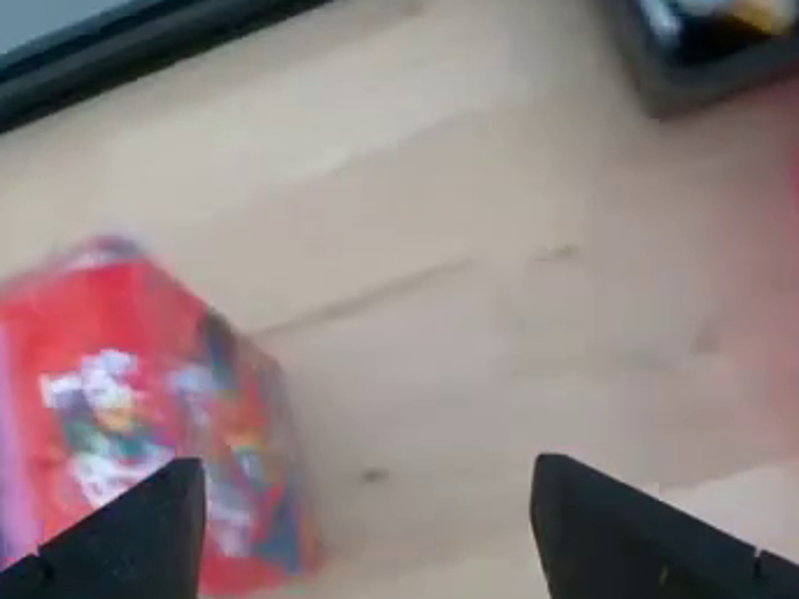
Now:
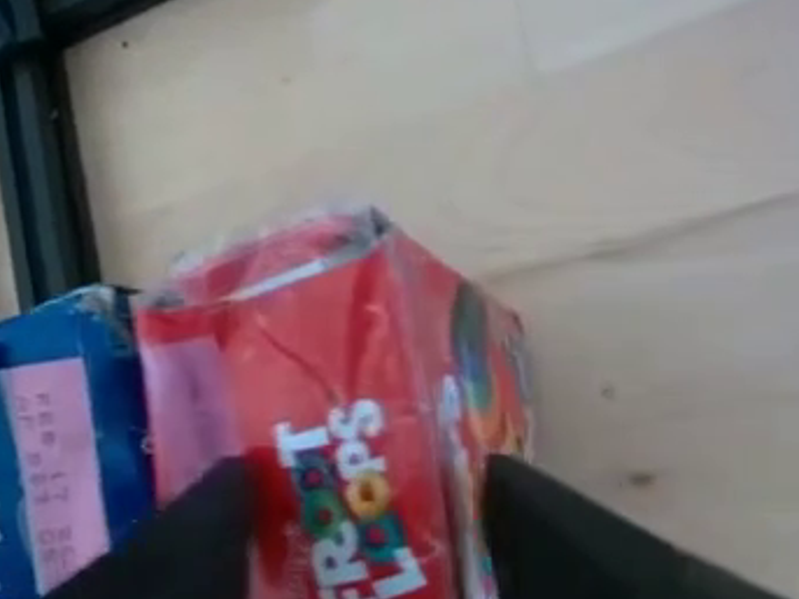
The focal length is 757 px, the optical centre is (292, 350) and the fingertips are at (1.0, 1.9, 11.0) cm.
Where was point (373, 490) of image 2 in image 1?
[121, 407]
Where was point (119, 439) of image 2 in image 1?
out of view
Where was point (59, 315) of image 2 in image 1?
out of view
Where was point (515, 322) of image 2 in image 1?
[274, 365]
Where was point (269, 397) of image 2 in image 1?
[53, 356]
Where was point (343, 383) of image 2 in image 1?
[101, 341]
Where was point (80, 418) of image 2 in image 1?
out of view
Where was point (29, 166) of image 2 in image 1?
out of view
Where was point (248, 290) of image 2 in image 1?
[43, 279]
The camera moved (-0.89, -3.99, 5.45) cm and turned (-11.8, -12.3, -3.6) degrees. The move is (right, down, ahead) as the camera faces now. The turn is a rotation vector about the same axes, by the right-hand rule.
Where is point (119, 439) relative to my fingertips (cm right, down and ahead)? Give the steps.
In image 1: out of view, so can't triangulate
Depth by eye ≈ 11.3 cm
Right of the camera = (x - centre x) * depth / focal length = (119 - 292) * 11.3 / 757 = -2.6 cm
Down from the camera = (y - centre y) * depth / focal length = (439 - 350) * 11.3 / 757 = 1.3 cm
Offset = (right, down, depth) - fingertips = (-2.6, 1.3, 11.3) - (1.0, 1.9, 11.0) = (-3.6, -0.6, 0.3) cm
If I closed now, would that point be between the fingertips? maybe
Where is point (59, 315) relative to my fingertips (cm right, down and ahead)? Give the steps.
In image 1: out of view, so can't triangulate
Depth by eye ≈ 11.4 cm
Right of the camera = (x - centre x) * depth / focal length = (59 - 292) * 11.4 / 757 = -3.5 cm
Down from the camera = (y - centre y) * depth / focal length = (315 - 350) * 11.4 / 757 = -0.5 cm
Offset = (right, down, depth) - fingertips = (-3.5, -0.5, 11.4) - (1.0, 1.9, 11.0) = (-4.5, -2.4, 0.4) cm
If I closed now, would that point be between the fingertips? no
